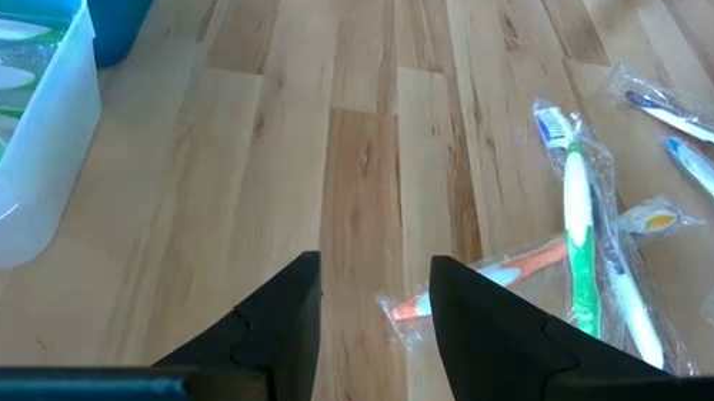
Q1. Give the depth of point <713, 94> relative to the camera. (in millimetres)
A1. Maybe 389 millimetres.

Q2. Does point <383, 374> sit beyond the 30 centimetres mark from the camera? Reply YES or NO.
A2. NO

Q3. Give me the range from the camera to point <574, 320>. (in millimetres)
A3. Point <574, 320> sits about 234 millimetres away.

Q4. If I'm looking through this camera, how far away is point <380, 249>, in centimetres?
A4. About 24.5 centimetres from the camera.

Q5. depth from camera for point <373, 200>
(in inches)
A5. It's 10.3 inches away.

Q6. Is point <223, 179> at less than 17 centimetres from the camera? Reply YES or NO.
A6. NO

